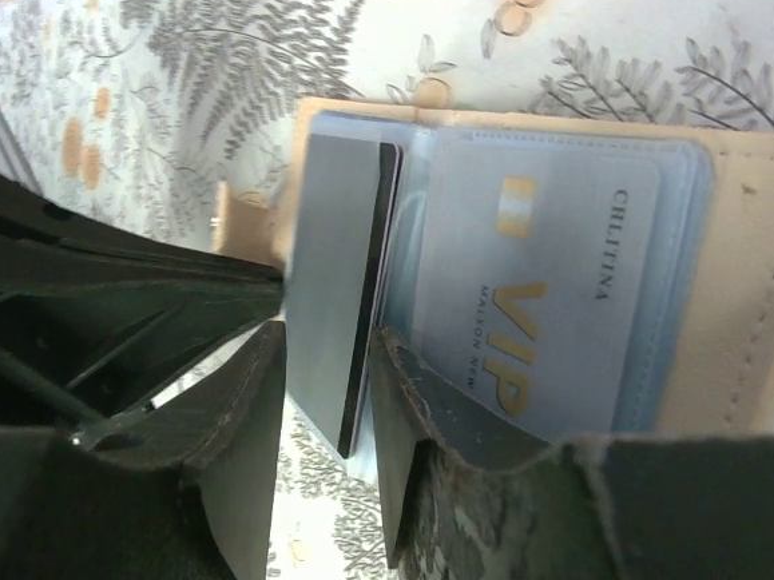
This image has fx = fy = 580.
Prompt: Please report the distance between the fingertips and the pale VIP card @ column 538, row 225.
Response: 0.059 m

